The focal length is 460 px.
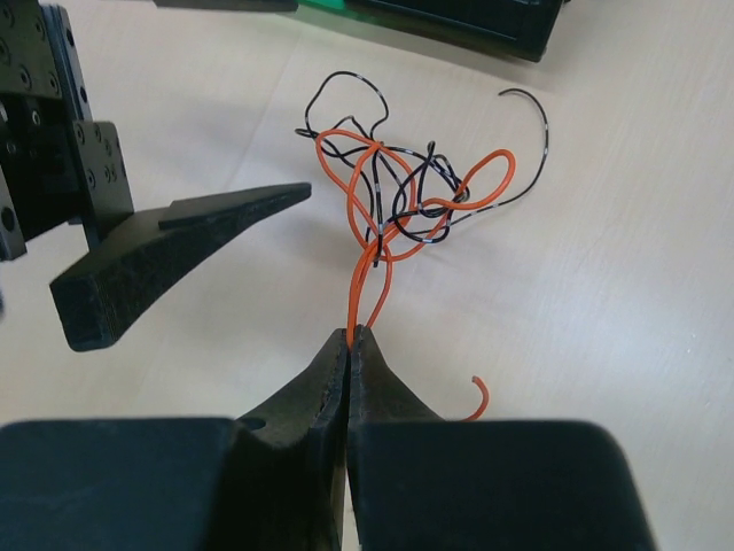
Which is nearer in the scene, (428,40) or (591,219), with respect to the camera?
(591,219)

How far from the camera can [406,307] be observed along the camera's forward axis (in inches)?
10.50

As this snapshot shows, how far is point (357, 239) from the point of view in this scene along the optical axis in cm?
27.0

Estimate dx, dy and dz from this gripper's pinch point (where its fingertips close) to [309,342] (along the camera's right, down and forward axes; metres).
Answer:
(-0.032, 0.020, 0.129)

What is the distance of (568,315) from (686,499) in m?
0.105

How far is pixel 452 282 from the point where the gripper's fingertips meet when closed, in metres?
0.126

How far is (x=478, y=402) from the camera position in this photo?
0.823ft

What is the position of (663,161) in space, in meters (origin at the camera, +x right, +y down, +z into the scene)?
(0.159, -0.063, 0.242)

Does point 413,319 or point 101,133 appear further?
point 413,319

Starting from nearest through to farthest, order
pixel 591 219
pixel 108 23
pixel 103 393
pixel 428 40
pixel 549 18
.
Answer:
1. pixel 549 18
2. pixel 591 219
3. pixel 428 40
4. pixel 103 393
5. pixel 108 23

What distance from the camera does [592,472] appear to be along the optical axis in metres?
0.031

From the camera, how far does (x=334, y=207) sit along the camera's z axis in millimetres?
285

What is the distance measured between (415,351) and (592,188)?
5.29 inches

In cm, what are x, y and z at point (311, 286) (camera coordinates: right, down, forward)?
(-3.6, 0.5, 28.3)

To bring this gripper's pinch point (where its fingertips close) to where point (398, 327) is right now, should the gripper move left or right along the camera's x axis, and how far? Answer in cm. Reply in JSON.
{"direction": "right", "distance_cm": 2.2}

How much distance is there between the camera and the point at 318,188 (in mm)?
289

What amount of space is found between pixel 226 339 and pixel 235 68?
188 millimetres

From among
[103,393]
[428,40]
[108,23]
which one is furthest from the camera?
[108,23]

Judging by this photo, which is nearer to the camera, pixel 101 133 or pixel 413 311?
pixel 101 133

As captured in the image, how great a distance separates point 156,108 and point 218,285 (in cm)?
14.3

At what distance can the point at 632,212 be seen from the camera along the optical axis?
0.798 ft

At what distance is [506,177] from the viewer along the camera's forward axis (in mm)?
256

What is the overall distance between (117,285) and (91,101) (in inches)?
11.43

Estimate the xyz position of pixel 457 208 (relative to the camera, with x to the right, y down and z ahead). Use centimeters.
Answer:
(4.9, -3.9, 25.1)

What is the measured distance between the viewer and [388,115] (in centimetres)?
28.4

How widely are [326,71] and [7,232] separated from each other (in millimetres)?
228

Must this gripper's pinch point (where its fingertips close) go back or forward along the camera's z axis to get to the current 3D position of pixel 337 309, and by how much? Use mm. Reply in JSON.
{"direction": "forward", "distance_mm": 127}
